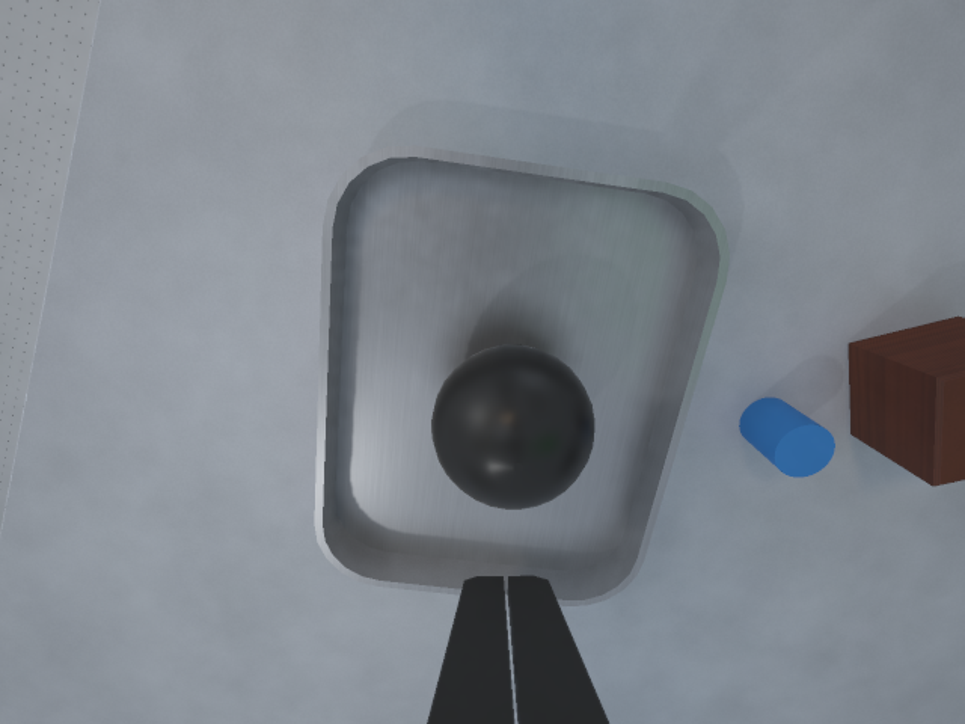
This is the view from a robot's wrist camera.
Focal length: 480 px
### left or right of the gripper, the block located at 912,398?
right

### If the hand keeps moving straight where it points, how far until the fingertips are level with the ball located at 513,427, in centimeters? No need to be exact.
5 centimeters

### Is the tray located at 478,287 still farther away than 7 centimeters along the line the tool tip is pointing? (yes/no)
yes

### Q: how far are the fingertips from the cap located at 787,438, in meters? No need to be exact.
0.14 meters

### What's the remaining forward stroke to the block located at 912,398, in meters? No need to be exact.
0.08 meters

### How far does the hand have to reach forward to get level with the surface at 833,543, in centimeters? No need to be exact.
11 centimeters

